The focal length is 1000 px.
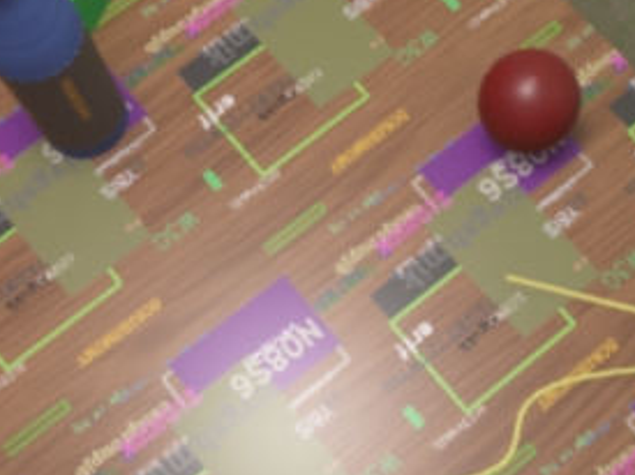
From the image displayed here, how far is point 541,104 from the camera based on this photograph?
0.62 m

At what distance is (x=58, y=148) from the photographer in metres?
0.69

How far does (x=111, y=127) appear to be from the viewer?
68.3cm

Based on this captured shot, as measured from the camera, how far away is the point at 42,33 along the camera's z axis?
0.57 meters

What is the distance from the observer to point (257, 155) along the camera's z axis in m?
0.69

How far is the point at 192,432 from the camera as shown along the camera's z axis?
0.63 metres

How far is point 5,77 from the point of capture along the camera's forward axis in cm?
60.0
